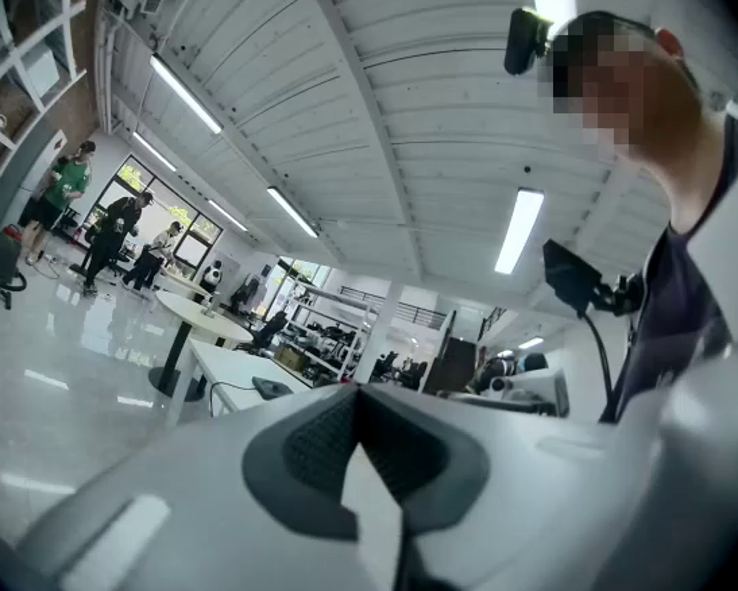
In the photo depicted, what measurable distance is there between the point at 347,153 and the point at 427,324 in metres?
3.86

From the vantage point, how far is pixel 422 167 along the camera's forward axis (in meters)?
1.79

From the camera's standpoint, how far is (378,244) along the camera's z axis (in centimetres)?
356.5

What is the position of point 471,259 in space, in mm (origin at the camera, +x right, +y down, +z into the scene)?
(1554, -526, 2907)

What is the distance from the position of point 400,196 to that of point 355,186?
626 mm

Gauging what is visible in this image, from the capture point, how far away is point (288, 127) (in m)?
1.72

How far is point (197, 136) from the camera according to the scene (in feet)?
6.58

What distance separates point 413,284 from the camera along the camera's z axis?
384.2cm

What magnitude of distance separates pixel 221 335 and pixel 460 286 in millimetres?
3613

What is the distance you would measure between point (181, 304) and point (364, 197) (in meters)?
2.40

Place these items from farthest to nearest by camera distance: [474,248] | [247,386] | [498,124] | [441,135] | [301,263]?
[301,263] → [474,248] → [441,135] → [498,124] → [247,386]

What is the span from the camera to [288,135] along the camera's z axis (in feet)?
5.98

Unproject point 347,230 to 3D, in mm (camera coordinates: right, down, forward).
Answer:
(-372, -1154, 3454)

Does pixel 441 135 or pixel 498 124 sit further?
pixel 441 135

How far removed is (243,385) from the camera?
2.356 ft

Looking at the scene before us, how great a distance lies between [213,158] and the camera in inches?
97.10

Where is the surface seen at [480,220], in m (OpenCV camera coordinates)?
(1.311, -0.853, 2.141)

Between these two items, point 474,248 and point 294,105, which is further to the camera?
point 474,248

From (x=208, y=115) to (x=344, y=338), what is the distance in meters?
3.58

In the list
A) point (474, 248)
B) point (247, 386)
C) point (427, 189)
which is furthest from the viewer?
point (474, 248)

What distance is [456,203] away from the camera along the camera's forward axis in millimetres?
2050

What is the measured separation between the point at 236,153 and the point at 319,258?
2681 mm

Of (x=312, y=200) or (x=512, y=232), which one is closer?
(x=512, y=232)
